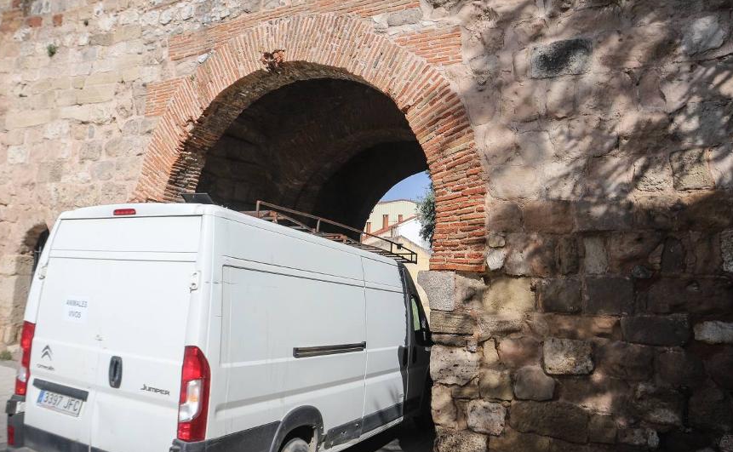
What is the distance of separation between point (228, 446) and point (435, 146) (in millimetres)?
3493

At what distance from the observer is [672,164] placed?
14.8ft

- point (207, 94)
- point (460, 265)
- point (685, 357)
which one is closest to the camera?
point (685, 357)

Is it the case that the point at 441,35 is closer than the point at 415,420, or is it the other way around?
the point at 441,35

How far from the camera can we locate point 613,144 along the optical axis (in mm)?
4705

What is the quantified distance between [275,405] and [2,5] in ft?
31.1

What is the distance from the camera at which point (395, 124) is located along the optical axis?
8.87 meters

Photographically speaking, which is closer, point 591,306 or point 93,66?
point 591,306

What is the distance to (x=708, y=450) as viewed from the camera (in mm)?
4118

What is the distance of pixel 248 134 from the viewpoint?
8.29 metres

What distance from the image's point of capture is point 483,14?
17.7 ft

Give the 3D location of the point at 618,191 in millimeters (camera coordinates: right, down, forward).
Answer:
(2170, -294, 4631)

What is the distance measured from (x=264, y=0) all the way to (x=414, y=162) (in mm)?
5005

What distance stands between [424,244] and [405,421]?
26.6m

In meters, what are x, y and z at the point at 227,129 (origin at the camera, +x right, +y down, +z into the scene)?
(-2.08, -1.44, 7.79)

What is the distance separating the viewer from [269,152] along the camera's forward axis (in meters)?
8.96

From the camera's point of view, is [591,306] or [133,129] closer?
[591,306]

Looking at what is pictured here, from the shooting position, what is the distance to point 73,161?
7.95m

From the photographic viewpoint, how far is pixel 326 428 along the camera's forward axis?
4.27 metres

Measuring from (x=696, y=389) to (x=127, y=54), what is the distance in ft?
26.6

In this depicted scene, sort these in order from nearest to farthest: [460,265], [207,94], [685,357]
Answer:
[685,357] → [460,265] → [207,94]

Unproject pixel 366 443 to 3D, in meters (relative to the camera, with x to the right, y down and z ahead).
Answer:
(-0.01, 2.51, 6.06)

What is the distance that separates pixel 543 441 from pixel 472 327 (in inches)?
43.9
